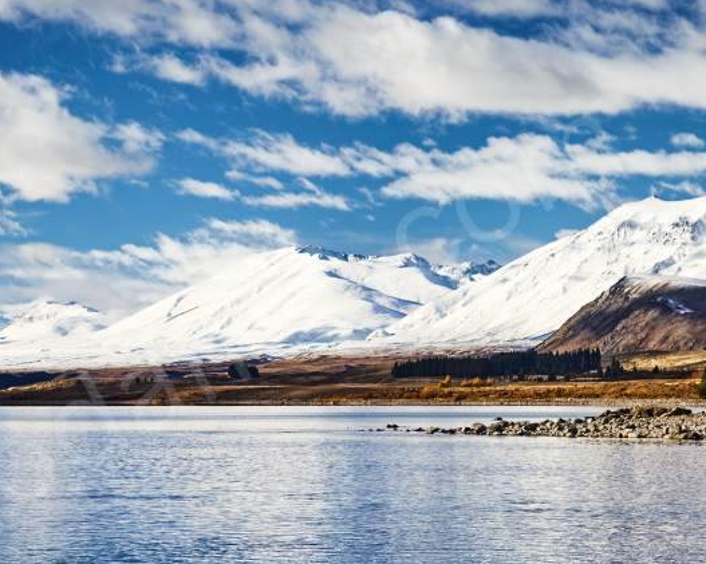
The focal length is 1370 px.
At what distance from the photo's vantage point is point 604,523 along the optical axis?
59394 mm

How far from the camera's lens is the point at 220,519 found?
61434 millimetres

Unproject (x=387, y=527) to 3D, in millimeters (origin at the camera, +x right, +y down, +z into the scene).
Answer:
(1500, 10470, 58227)

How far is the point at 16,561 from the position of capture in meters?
46.8

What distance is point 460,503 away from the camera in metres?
69.0

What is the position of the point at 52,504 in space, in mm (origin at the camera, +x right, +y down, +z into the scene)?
(-15628, 11584, 69994)

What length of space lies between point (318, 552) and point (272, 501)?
834 inches

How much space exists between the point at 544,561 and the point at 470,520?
47.6 ft

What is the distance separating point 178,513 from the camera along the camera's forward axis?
63.9 metres

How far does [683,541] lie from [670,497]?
20.4m

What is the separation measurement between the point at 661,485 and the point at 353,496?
1909 cm

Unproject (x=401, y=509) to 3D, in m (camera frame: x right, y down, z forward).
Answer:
(2.34, 11.02, 66.08)

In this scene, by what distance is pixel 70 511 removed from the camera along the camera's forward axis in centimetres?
6595

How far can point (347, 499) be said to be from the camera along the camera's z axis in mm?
72186

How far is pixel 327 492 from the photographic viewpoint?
252ft

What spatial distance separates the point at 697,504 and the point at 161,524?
26802 millimetres

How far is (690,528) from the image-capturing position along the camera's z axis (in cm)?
5705

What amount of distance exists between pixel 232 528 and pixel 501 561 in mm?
15224
